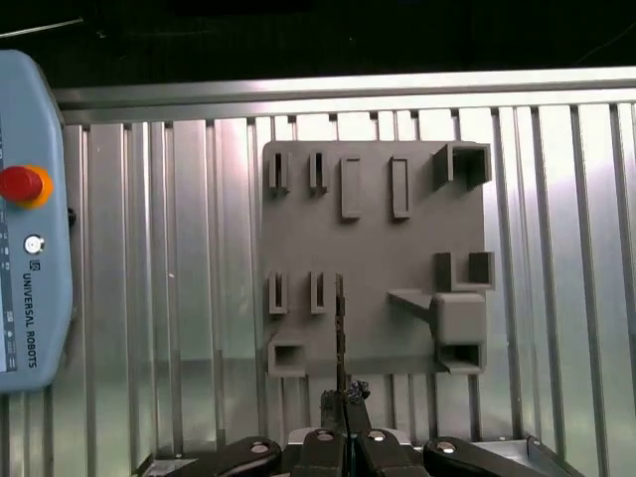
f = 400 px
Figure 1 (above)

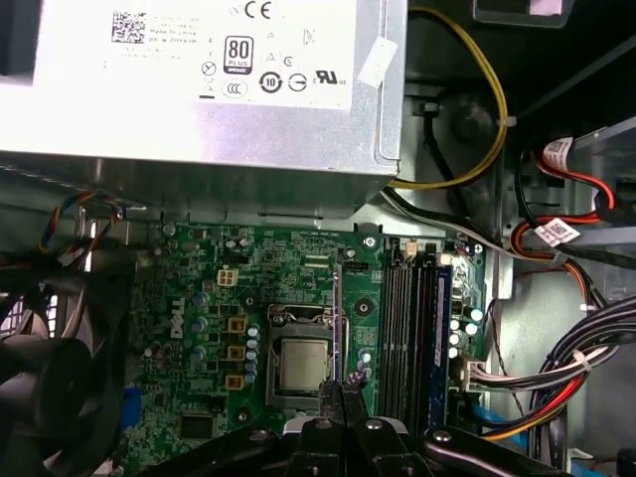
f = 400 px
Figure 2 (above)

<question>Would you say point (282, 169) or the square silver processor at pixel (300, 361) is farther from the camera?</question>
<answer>the square silver processor at pixel (300, 361)</answer>
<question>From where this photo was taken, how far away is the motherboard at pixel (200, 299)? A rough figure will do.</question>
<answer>10 in</answer>
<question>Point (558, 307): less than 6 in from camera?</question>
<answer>nope</answer>
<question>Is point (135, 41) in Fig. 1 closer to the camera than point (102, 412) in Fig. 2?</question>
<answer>nope</answer>
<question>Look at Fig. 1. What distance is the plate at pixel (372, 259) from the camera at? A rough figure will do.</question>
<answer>14 in</answer>
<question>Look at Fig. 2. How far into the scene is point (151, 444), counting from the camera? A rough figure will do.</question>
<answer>10 in</answer>
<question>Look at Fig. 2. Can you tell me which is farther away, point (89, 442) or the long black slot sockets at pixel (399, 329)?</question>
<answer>the long black slot sockets at pixel (399, 329)</answer>
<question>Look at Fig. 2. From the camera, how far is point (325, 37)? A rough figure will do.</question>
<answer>5 in</answer>
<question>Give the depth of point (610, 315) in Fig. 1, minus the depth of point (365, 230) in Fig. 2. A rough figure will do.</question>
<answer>4 in</answer>
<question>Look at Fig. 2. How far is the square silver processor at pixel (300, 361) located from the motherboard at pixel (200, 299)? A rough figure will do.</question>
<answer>3 in</answer>
